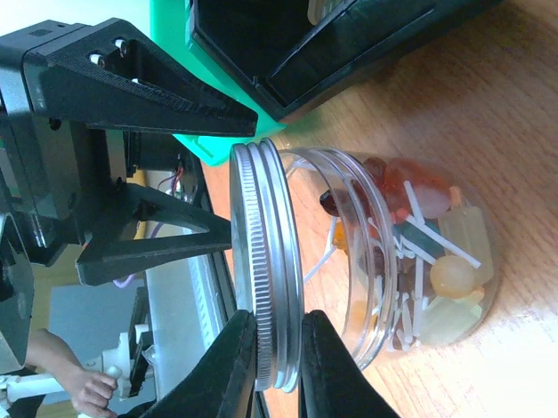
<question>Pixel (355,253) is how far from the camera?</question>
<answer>105 mm</answer>
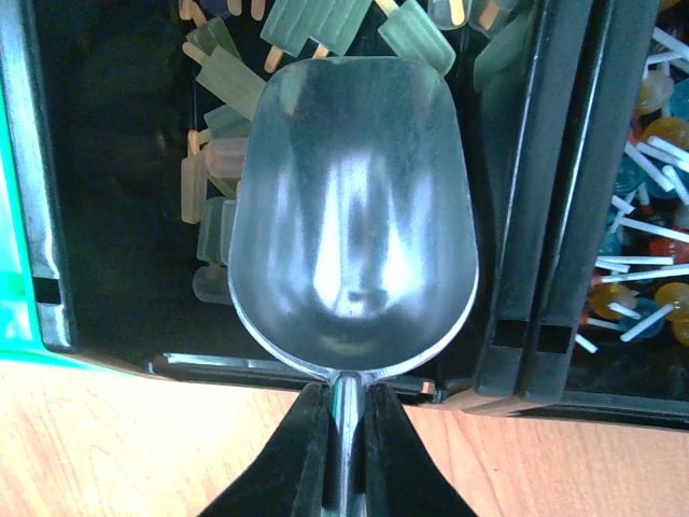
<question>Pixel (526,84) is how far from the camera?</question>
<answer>84 mm</answer>
